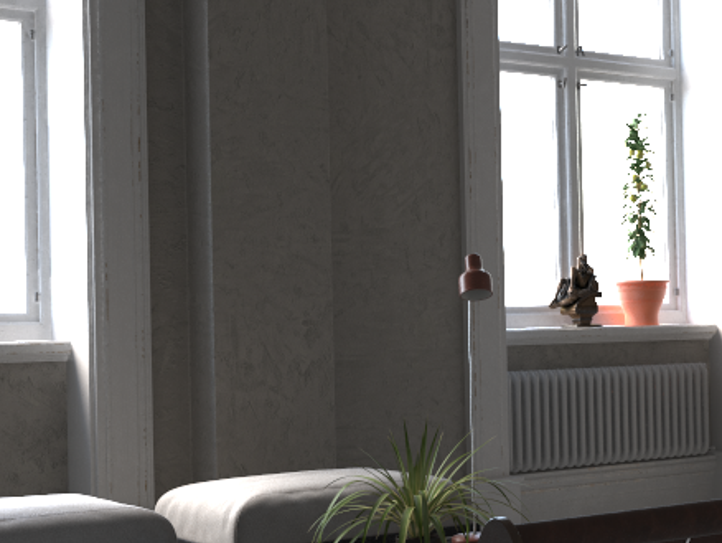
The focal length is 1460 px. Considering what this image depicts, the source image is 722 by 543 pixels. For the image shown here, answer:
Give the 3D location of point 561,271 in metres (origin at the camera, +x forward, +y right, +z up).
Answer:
(6.57, 0.91, 0.00)

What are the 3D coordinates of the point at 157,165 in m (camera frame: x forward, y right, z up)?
(5.18, -0.70, 0.37)

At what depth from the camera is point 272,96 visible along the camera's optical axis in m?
5.19

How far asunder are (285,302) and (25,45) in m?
1.32

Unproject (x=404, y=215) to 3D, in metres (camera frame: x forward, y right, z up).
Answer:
(5.68, 0.17, 0.22)

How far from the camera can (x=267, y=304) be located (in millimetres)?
5145

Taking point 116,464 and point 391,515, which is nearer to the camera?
point 391,515

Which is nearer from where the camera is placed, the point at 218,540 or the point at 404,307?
the point at 218,540

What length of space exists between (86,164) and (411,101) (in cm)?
134

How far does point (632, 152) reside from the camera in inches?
262

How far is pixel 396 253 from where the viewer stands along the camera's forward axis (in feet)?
18.6

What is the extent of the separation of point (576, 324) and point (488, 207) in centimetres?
83

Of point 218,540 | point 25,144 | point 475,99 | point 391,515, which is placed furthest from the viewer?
point 475,99

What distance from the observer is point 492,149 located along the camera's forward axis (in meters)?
5.88

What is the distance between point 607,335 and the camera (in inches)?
252

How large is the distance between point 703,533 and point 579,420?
4553 mm

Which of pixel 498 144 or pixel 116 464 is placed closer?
pixel 116 464

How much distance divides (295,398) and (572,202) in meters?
1.99

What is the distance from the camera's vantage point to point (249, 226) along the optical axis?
5125mm

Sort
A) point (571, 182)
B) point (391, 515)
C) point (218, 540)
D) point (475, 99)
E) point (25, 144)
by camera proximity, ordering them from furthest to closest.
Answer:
point (571, 182) > point (475, 99) > point (25, 144) > point (218, 540) > point (391, 515)

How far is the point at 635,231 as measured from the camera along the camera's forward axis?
262 inches

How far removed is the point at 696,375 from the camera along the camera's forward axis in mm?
6587

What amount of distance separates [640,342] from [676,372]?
217 mm
